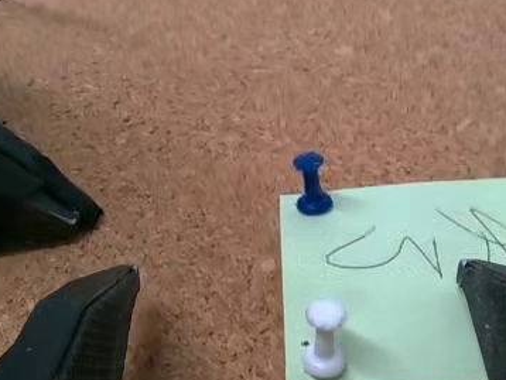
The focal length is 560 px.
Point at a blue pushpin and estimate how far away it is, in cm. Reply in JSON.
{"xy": [311, 185], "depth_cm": 12.1}
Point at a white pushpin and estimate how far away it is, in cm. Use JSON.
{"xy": [325, 339], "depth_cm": 9.4}
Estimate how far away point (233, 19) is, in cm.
19.3
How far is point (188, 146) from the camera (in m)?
0.15
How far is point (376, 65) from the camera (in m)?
0.16
